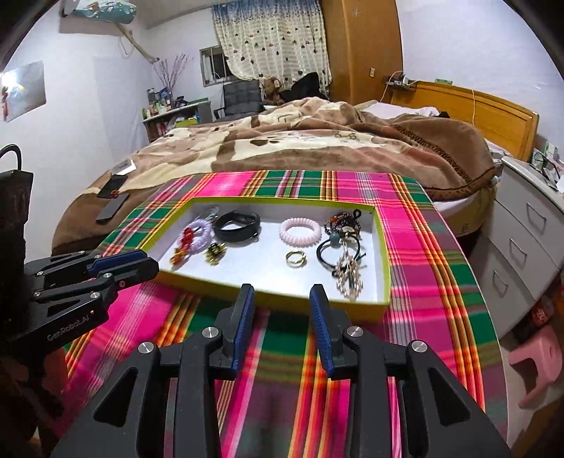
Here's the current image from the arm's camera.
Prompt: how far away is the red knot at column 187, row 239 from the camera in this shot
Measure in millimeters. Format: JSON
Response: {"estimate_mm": 269}

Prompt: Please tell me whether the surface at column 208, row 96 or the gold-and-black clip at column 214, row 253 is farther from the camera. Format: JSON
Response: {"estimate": "surface at column 208, row 96"}

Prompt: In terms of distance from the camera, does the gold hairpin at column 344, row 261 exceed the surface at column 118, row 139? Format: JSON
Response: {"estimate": false}

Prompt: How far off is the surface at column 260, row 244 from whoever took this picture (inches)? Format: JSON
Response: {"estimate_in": 10.7}

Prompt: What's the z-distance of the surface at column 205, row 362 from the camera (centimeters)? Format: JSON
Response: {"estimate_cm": 6.2}

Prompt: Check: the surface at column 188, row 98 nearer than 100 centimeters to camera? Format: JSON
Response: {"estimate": false}

